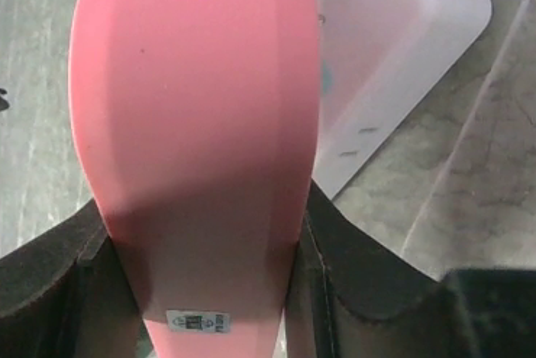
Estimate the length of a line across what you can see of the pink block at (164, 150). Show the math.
Real span ≈ 3.3 cm
Edge pixels: (77, 150), (315, 150)
Span in pixels = 315 - 77 = 238 px
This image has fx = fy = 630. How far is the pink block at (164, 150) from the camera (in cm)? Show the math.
Depth = focal length · real span / span in pixels = 630 · 3.3 / 238 = 8.7 cm
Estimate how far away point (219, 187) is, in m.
0.090
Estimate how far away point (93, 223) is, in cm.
10.6
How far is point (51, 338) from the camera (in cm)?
7.2
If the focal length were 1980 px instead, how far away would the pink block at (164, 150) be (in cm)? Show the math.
Depth = focal length · real span / span in pixels = 1980 · 3.3 / 238 = 27.5 cm
